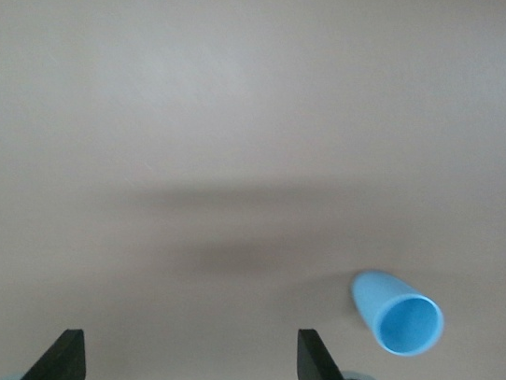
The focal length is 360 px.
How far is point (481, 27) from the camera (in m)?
0.449
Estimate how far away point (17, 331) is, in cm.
52.4
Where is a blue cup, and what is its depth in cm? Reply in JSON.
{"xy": [405, 321], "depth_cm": 46.2}
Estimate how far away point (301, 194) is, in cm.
49.2
